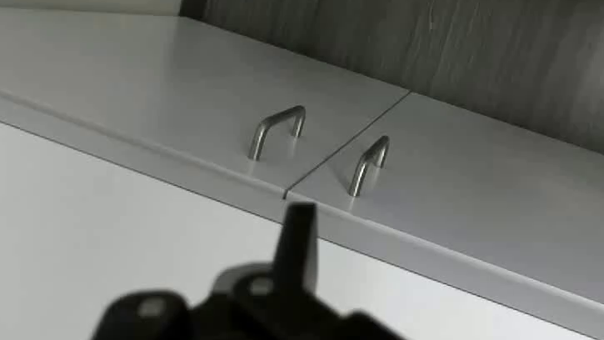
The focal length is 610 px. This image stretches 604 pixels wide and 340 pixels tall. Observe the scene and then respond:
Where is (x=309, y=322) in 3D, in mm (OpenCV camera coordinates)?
(1, 25, 100)

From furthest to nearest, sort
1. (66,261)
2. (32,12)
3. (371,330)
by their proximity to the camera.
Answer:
1. (32,12)
2. (66,261)
3. (371,330)

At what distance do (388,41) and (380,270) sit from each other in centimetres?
64.5

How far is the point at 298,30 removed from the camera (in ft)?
3.121

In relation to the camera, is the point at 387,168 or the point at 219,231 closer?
the point at 219,231

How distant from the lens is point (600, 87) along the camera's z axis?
83.5 centimetres

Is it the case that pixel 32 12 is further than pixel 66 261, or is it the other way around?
pixel 32 12

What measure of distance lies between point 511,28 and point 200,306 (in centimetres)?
83.5

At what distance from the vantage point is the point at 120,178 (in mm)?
358

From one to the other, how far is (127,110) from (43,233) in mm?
100

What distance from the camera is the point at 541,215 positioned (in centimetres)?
45.6

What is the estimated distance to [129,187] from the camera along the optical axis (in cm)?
35.7

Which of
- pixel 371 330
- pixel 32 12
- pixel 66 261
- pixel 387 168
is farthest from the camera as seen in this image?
pixel 32 12

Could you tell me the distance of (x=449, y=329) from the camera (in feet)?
1.059

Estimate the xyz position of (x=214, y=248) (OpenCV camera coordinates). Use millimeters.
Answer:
(-48, 44, 351)

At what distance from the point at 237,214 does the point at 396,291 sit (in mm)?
97

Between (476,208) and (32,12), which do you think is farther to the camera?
(32,12)

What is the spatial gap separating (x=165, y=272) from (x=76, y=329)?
7.5cm

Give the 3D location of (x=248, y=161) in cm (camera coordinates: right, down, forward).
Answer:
(-3.3, -0.6, 39.8)

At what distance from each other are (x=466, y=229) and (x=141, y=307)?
306mm

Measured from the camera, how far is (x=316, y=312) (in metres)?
0.106

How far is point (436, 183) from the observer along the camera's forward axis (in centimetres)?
46.5

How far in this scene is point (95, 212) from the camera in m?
0.367
